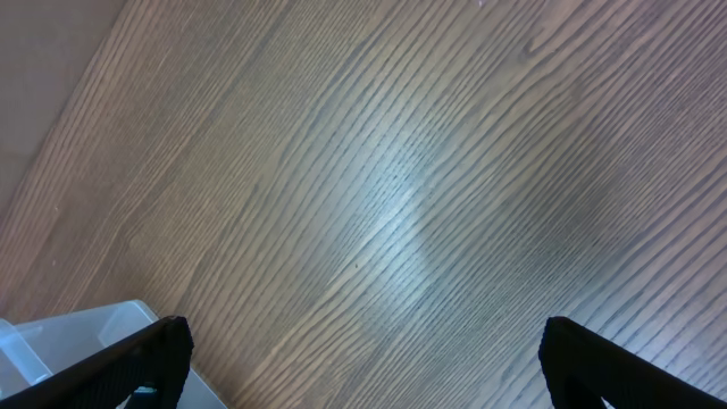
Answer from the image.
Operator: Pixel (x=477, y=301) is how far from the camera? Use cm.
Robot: 32.0cm
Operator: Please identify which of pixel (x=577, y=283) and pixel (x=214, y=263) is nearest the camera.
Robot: pixel (x=577, y=283)
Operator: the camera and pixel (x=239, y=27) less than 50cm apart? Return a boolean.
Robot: true
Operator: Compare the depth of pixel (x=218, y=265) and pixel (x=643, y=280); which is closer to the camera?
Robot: pixel (x=643, y=280)
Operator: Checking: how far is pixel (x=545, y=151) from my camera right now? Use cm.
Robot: 30.3cm
